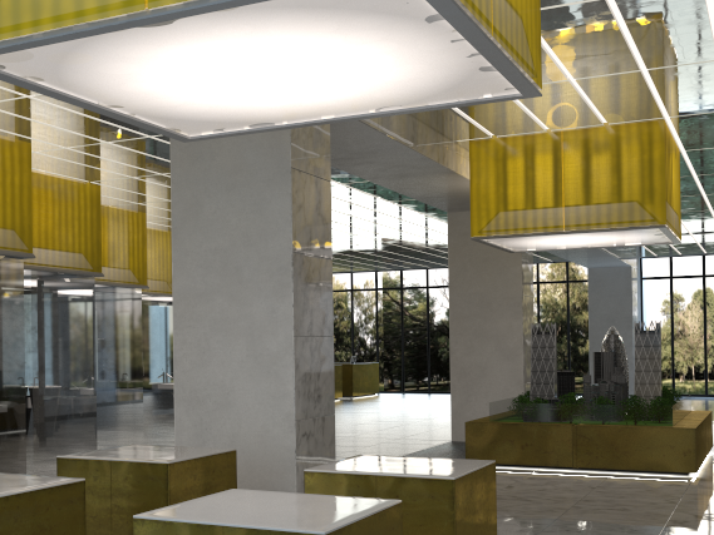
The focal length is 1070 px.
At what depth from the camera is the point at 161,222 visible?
30.7 meters

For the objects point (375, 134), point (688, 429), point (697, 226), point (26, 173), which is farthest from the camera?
point (697, 226)

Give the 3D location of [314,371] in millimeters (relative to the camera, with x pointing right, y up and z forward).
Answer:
(-528, -1281, 13476)

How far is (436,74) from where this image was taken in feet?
26.5

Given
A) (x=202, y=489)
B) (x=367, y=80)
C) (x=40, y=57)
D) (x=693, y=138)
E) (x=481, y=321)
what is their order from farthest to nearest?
1. (x=481, y=321)
2. (x=693, y=138)
3. (x=202, y=489)
4. (x=367, y=80)
5. (x=40, y=57)

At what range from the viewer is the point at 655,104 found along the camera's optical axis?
1836cm

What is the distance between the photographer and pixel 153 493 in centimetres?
994

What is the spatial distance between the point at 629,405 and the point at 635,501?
385cm

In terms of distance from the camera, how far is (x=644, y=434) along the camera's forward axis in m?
19.7

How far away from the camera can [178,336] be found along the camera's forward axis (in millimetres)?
13380

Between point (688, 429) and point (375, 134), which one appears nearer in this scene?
point (375, 134)

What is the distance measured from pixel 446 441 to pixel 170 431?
23.7ft

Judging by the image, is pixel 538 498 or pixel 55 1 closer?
pixel 55 1

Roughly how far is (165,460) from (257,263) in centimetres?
364

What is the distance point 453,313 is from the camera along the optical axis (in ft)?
86.8

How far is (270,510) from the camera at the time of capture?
7.04 meters

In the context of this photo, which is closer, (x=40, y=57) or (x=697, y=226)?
(x=40, y=57)

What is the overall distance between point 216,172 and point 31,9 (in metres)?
6.94

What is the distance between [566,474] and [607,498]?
9.89 ft

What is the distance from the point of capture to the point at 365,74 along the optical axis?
7.94 meters

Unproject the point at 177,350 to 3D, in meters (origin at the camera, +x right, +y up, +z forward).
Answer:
(-2.21, -1.03, 13.37)

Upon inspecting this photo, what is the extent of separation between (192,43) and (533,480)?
530 inches

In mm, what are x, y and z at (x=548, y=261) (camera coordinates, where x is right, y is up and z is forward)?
(8008, 191, 50683)
